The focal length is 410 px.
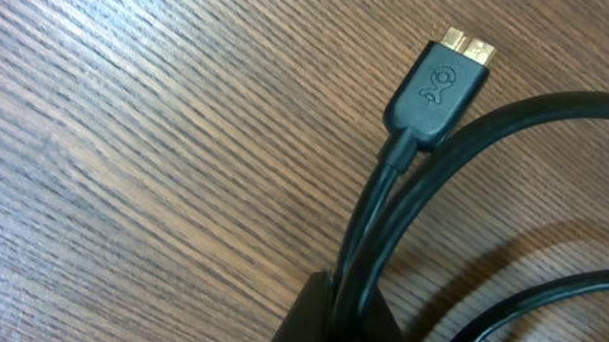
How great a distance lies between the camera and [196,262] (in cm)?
11.6

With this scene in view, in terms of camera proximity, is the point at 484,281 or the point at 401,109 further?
the point at 484,281

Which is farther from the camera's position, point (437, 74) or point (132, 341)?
point (132, 341)

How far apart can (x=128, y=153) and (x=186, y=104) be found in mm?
20

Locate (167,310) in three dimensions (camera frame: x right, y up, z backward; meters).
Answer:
(-0.036, -0.038, -0.116)

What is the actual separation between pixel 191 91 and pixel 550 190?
0.111 meters

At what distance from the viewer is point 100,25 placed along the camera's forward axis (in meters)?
0.108

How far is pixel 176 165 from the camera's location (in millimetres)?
113

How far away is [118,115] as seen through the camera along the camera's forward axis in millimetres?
110

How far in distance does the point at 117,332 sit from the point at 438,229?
0.093 meters

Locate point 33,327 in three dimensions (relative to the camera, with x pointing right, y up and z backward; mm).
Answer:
(-69, -40, -114)

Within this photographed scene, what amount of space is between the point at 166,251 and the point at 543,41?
12.6 centimetres

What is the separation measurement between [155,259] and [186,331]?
2.2cm

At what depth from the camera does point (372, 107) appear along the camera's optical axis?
4.54 inches

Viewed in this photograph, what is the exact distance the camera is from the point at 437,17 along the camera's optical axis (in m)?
0.114

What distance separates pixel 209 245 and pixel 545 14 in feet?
0.394

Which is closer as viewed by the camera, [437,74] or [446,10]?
[437,74]

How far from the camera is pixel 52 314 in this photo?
11.4cm

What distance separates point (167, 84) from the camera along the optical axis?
0.362ft

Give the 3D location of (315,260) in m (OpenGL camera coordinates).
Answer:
(0.004, -0.025, -0.118)

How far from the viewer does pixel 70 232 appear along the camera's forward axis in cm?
11.2
